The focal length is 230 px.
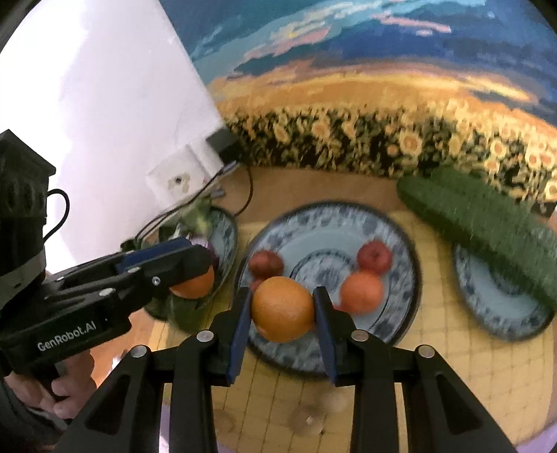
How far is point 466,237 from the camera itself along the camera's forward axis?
134 mm

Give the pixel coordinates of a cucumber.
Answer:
[496, 227]

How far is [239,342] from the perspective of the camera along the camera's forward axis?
0.081 m

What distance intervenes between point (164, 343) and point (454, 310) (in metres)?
0.316

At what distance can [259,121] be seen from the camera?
11.94 inches

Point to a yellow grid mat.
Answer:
[467, 359]

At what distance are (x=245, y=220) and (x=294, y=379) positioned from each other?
0.213 m

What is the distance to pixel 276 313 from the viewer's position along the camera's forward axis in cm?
10.1

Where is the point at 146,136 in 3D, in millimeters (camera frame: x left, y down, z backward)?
(217, -149, -302)

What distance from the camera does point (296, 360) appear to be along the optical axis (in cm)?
16.0

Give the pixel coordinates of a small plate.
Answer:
(504,301)

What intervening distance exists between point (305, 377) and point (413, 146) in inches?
9.86

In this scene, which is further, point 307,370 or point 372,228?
point 372,228

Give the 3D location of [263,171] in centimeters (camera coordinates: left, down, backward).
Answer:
(2.6, -9.3, -37.4)

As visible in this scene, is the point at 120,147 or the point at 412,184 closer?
the point at 412,184

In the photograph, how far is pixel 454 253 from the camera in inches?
6.10

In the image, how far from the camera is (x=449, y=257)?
0.553 ft

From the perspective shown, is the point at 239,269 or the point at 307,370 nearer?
the point at 307,370

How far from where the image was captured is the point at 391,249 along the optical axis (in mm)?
190
